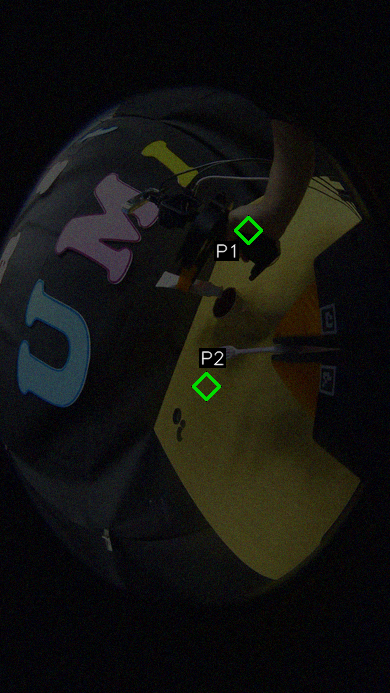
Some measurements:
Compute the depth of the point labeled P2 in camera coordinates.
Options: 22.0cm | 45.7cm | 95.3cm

45.7cm

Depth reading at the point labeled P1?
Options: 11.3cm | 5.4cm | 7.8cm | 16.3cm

16.3cm

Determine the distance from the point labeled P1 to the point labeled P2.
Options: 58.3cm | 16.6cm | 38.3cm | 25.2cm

38.3cm

